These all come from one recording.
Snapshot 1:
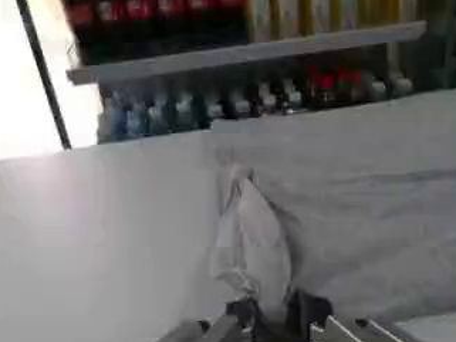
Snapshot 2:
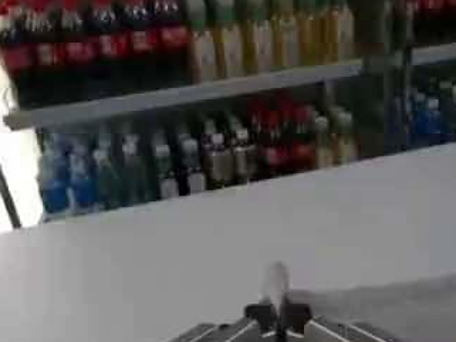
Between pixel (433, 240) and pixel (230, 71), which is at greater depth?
The more distant is pixel (230, 71).

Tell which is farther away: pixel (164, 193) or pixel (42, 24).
My answer is pixel (164, 193).

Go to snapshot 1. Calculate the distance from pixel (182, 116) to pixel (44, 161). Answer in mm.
I'd say 797 mm.

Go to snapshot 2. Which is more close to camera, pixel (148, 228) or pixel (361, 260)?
Going with pixel (361, 260).

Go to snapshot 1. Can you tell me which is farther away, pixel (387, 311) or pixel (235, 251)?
Pixel (235, 251) is the farther one.

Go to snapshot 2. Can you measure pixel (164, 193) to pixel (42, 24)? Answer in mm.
489 mm

